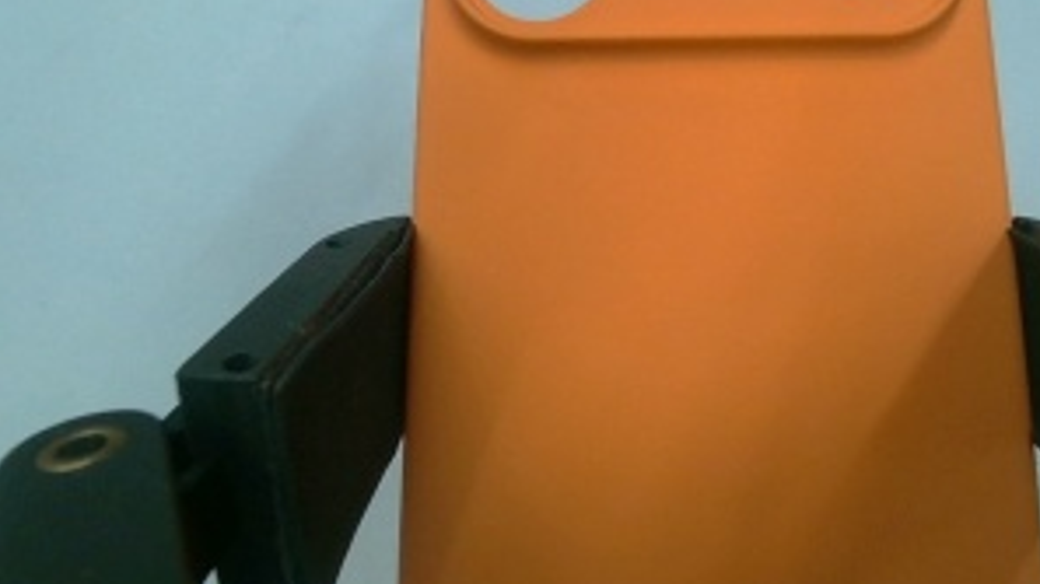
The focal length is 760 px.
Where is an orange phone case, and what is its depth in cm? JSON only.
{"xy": [723, 456], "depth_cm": 8.0}
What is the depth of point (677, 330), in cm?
8.3
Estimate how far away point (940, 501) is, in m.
0.080
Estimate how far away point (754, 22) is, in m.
0.088
